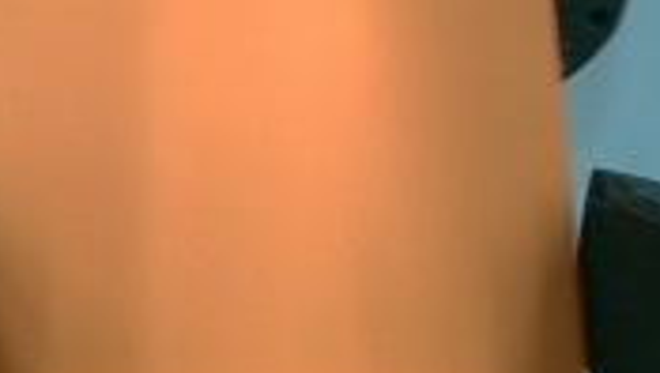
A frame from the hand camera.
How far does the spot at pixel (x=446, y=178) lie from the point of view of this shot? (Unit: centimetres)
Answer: 8.8
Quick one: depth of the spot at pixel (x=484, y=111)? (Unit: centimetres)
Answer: 9.1
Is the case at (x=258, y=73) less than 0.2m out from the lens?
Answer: Yes
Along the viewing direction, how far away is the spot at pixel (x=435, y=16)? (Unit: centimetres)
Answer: 9.3
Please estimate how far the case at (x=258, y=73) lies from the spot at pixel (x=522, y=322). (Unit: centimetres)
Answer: 3.6
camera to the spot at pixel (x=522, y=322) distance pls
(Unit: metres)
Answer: 0.085
